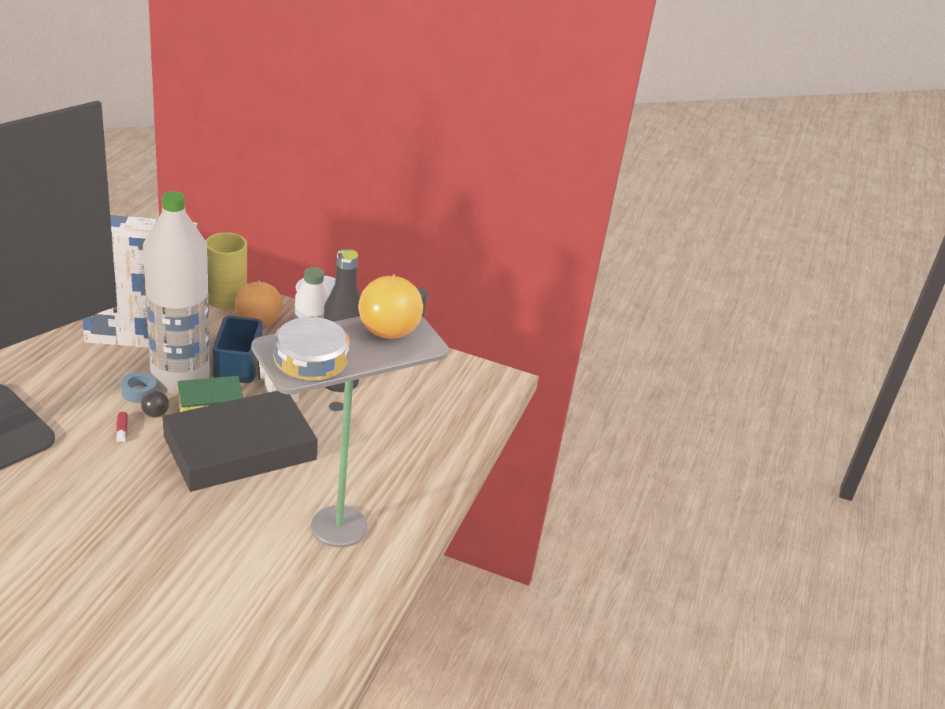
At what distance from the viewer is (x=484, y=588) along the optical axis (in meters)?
2.52

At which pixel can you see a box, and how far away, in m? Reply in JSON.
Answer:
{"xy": [239, 439], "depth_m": 1.589}

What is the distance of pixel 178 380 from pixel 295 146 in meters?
0.62

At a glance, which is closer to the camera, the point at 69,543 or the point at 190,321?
the point at 69,543

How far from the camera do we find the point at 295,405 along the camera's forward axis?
1.66 metres

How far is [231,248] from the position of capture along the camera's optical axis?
1.91 metres

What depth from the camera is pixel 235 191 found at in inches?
88.41

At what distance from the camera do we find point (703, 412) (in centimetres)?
312.8

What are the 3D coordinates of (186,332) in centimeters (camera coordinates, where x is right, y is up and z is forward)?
(-41.5, 3.1, 165.3)

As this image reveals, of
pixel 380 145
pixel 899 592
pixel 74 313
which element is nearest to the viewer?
pixel 74 313

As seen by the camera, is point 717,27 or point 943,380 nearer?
point 943,380

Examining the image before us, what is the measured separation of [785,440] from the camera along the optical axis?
306.9 centimetres

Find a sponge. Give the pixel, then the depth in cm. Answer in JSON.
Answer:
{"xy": [208, 391], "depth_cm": 167.4}

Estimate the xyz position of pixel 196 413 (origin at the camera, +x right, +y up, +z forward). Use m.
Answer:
(-0.393, -0.083, 1.622)

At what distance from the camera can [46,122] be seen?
1426mm

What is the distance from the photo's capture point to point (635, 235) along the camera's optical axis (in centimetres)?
388.9

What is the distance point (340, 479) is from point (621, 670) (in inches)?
44.85

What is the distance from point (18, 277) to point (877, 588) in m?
2.03

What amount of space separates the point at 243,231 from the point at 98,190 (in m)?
0.76
